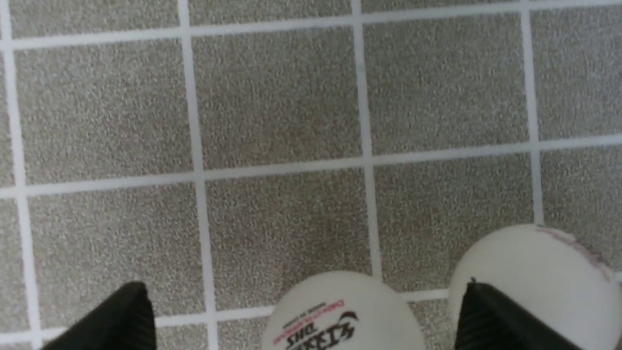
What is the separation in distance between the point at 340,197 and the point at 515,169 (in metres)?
0.050

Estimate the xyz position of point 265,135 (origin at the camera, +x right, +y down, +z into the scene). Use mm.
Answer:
(-13, -11, 156)

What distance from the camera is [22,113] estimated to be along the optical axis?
0.490ft

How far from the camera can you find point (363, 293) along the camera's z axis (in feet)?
0.430

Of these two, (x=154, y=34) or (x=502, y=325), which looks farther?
(x=154, y=34)

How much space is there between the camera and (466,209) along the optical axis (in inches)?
6.34

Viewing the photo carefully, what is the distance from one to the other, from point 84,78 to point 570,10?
0.446 feet

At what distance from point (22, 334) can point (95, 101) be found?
6.5cm

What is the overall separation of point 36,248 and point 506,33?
0.466 feet

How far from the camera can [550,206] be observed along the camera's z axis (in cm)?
16.3

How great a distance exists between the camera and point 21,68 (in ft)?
0.490

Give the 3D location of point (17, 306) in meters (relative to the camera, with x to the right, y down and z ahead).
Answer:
(-0.079, 0.035, 0.150)

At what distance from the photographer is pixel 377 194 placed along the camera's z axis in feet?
0.520

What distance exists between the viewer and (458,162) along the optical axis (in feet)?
0.527

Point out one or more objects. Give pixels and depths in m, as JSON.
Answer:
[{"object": "printed ball", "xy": [343, 339], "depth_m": 0.124}]

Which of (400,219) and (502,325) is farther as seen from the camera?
(400,219)

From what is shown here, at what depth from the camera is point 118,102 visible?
15.2 centimetres
